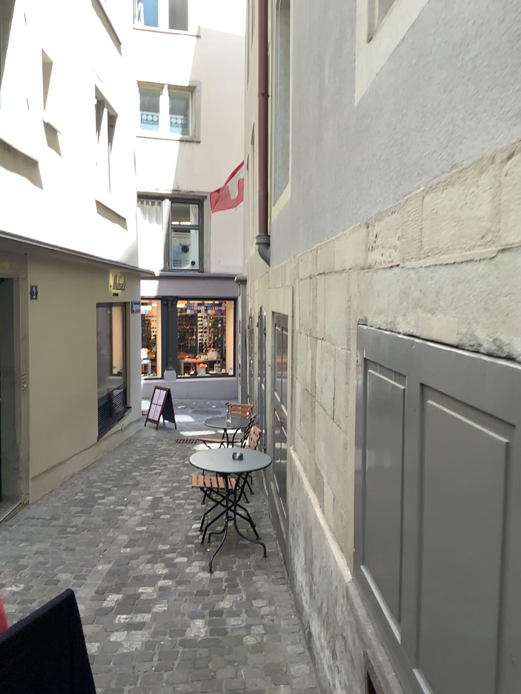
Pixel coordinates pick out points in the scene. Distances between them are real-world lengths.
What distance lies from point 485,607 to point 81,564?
12.3 feet

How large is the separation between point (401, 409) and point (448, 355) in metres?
0.34

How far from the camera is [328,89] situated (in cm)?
243

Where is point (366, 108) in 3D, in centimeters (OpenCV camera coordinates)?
(33, -74, 180)

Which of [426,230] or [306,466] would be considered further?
[306,466]

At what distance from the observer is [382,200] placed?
162 centimetres

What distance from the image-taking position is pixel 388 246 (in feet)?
5.09

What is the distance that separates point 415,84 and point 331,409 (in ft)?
4.34

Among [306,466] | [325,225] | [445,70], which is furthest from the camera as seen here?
[306,466]

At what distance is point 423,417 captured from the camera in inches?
50.1

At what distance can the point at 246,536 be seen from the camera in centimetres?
453

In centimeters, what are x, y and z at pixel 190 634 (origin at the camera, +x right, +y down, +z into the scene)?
(-38, 154, 308)

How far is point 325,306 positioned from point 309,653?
5.37 feet

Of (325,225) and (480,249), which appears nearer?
(480,249)

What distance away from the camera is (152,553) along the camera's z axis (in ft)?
14.1

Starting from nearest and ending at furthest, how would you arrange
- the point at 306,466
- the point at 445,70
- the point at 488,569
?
the point at 488,569 < the point at 445,70 < the point at 306,466

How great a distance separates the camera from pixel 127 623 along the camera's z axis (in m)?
3.22

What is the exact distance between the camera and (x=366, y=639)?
5.53 ft

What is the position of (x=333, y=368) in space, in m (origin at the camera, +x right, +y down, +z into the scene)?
(0.29, 0.09, 2.30)

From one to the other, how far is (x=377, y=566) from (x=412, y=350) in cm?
70

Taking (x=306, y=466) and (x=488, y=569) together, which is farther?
(x=306, y=466)

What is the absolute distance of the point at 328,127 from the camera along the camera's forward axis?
7.95 feet

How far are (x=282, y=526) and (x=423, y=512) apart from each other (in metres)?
3.22
